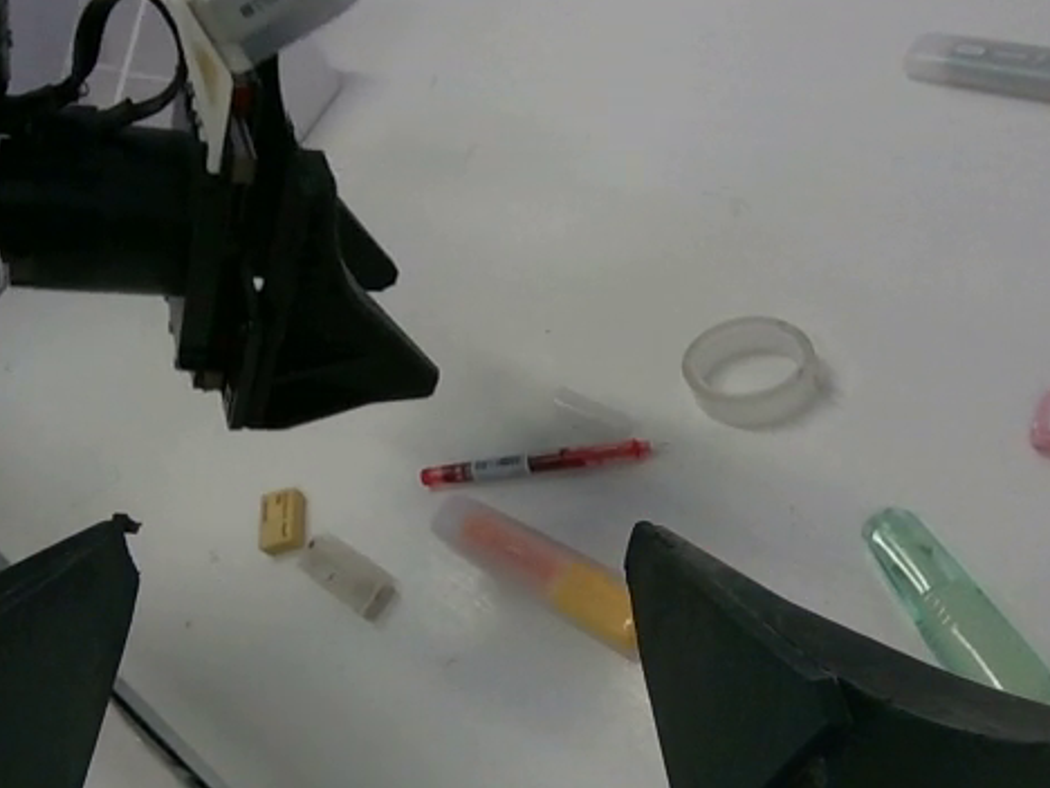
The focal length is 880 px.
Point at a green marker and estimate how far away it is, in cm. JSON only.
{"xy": [954, 605], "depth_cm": 30.9}
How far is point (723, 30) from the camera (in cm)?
51.0
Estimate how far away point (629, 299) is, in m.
0.450
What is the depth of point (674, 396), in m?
0.413
